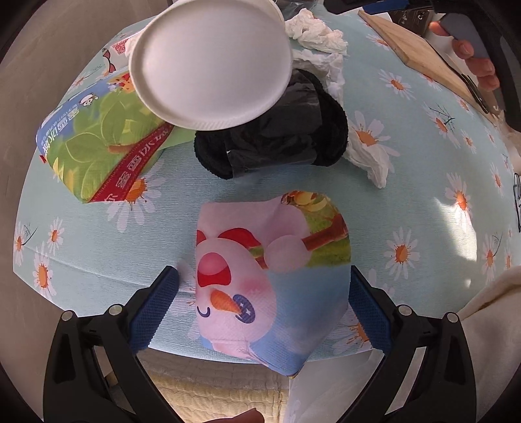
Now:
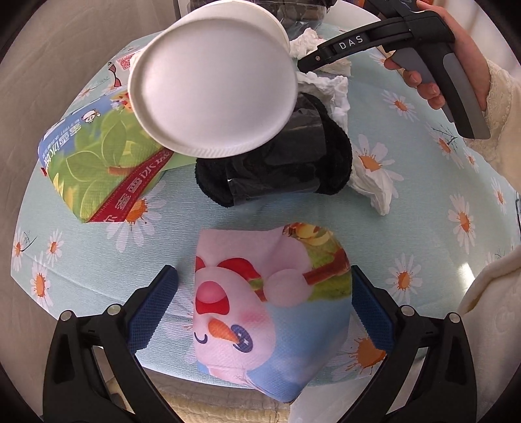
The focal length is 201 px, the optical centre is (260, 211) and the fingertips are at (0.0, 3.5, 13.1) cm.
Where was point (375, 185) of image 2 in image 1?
[372, 159]
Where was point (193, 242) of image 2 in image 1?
[193, 217]
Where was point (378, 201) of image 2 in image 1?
[375, 174]
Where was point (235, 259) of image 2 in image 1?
[235, 229]
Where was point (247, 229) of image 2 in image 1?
[247, 201]
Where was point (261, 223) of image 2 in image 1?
[260, 195]
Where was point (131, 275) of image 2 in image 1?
[133, 254]
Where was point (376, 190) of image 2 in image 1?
[373, 164]
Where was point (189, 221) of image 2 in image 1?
[188, 197]
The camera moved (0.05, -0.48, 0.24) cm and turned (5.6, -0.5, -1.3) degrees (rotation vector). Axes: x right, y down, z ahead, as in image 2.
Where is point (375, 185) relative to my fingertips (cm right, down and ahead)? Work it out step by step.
Same point in image 1: (372, 159)
Lens distortion: too large to triangulate
Depth by eye ≈ 11.5 cm
Right of the camera ≈ 7.6 cm
Down from the camera ≈ -1.7 cm
From the fingertips = (right, down, depth) − fingertips = (7.6, -1.7, 11.5) − (0.0, 3.5, 13.1) = (7.6, -5.2, -1.6) cm
Between the fingers? no
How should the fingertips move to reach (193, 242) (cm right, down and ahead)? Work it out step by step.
Same point in image 1: (193, 217)
Lens distortion: small
Without the rotation = (193, 217) rotated by (-5.6, 0.5, 1.3) degrees = (194, 235)
Parallax in y = 235 − 242 = -7 px, too small to triangulate
Depth by eye ≈ 12.0 cm
Right of the camera ≈ -4.2 cm
Down from the camera ≈ 1.9 cm
From the fingertips = (right, down, depth) − fingertips = (-4.2, 1.9, 12.0) − (0.0, 3.5, 13.1) = (-4.2, -1.6, -1.1) cm
Between the fingers? maybe
